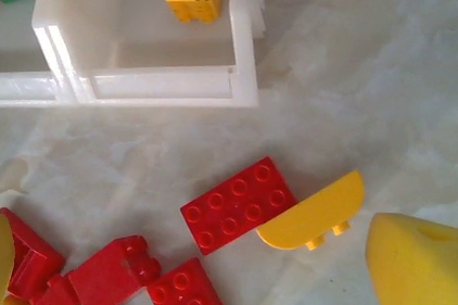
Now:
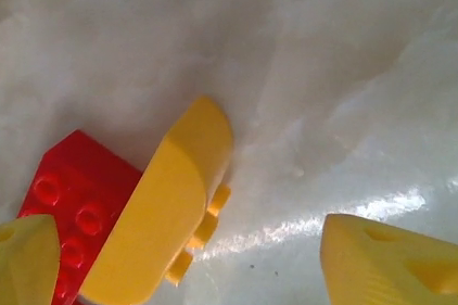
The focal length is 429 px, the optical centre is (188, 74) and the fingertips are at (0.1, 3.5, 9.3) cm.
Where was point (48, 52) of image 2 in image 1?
[280, 115]
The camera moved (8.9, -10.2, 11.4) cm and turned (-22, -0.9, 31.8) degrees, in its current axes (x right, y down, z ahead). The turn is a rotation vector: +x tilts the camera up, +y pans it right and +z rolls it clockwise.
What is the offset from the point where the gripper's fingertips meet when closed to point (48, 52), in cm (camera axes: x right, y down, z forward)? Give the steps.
Same point in image 1: (280, 115)
Lens distortion: small
Without the rotation = (280, 115) rotated by (22, 0.9, -31.8) degrees = (254, -107)
Disparity in x = 254 - 48 = 206 px
Pixels from centre = 254 - 188 = 66 px
Depth = (focal length * move right - pixels from centre * move ahead) / disparity = (429 * 8.9 - 66 * 11.4) / 206 = (3818.1 - 752.4) / 206 = 3065.7 / 206 = 14.9 cm
Right of the camera = (x - centre x) * depth / focal length = (48 - 188) * 14.9 / 429 = -4.9 cm
Down from the camera = (y - centre y) * depth / focal length = (52 - 74) * 14.9 / 429 = -0.8 cm
Offset = (right, down, depth) - fingertips = (-4.9, -0.8, 14.9) - (0.1, 3.5, 9.3) = (-5.0, -4.3, 5.6) cm
Is that point where the fingertips would close? no
